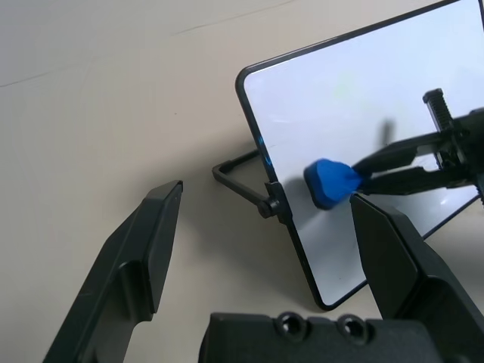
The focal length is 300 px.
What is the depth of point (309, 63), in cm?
22.0
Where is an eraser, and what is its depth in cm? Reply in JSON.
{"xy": [332, 182], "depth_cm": 23.1}
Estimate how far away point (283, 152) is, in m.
0.220
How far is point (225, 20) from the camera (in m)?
0.455
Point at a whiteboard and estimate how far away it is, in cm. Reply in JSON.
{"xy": [355, 106], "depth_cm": 24.4}
